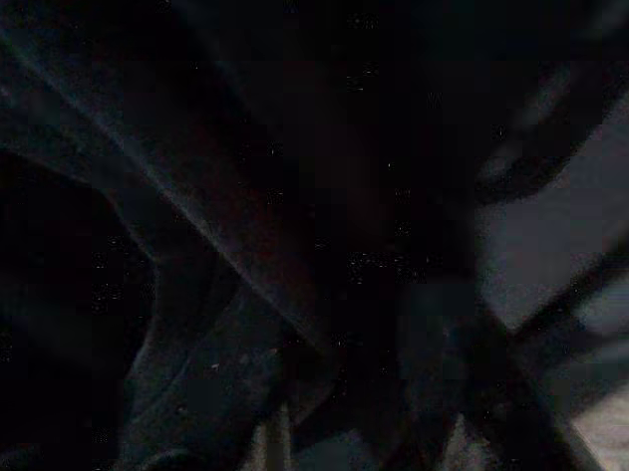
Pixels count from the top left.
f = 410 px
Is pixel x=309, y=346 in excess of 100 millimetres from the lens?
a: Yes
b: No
b: No

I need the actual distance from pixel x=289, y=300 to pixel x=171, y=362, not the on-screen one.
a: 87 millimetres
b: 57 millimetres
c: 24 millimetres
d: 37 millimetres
c: 24 millimetres

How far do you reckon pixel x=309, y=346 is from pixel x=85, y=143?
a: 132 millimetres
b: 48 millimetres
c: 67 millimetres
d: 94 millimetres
b: 48 millimetres

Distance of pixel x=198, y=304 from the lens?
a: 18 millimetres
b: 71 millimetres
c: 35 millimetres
b: 71 millimetres

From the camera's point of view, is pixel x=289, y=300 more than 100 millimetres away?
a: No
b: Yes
a: No

